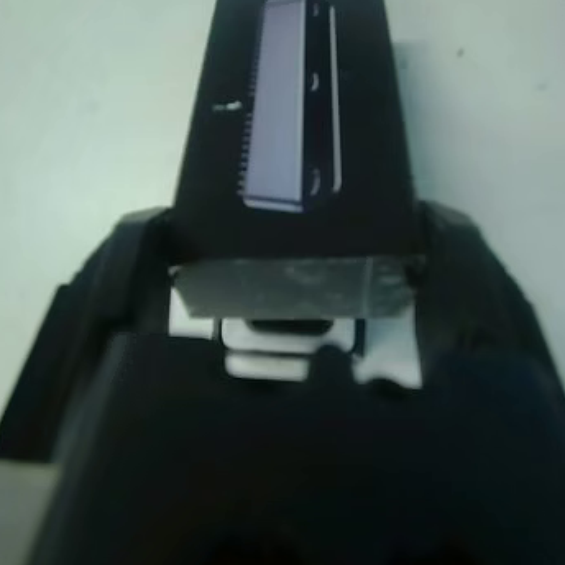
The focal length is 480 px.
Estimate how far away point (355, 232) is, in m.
0.101
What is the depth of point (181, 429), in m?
0.049
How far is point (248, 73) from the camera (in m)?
0.132
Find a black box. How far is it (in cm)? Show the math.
Position in the image: (296, 212)
Edge pixels: (185, 155), (406, 145)
Size in pixels = sqrt((406 - 185)**2 + (155 - 145)**2) = 221 px
Real size ~ 5.3 cm
Distance from the camera = focal length * real size / size in pixels = 480 * 5.3 / 221 = 11.5 cm
